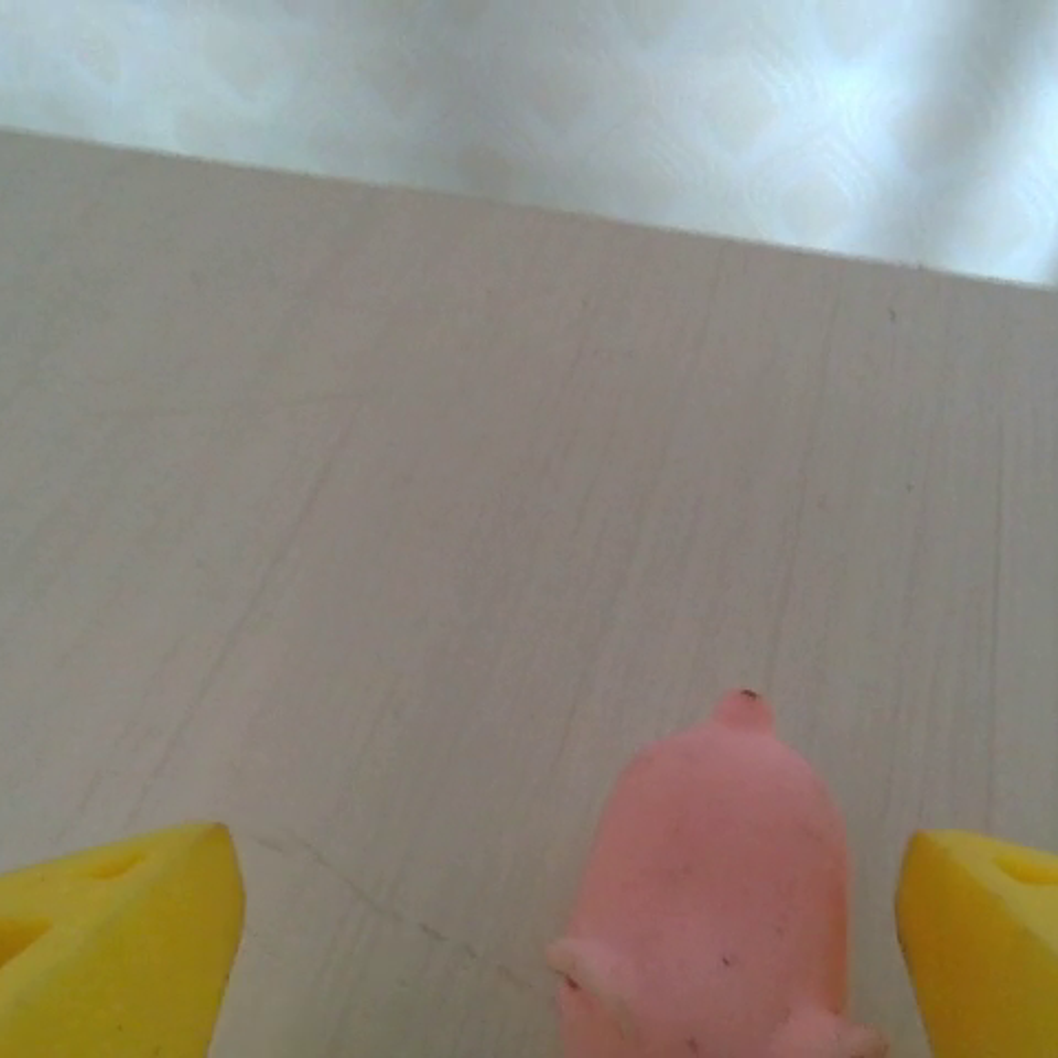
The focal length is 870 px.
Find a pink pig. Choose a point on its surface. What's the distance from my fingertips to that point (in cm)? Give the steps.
Where the fingertips would meet: pixel (569, 871), depth ~ 9.3 cm
Pink pig: pixel (704, 946), depth ~ 8.5 cm
Forward = object depth - fingertip depth = 8.5 - 9.3 = -0.8 cm
Right of the fingertips ~ 1.3 cm
Down from the fingertips ~ 0.4 cm
Distance = sqrt(forward**2 + right**2 + down**2) = sqrt((-0.8)**2 + 1.3**2 + 0.4**2) = 1.6 cm
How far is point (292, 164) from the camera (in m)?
0.362
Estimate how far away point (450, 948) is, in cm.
10.8
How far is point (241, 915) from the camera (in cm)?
9.5
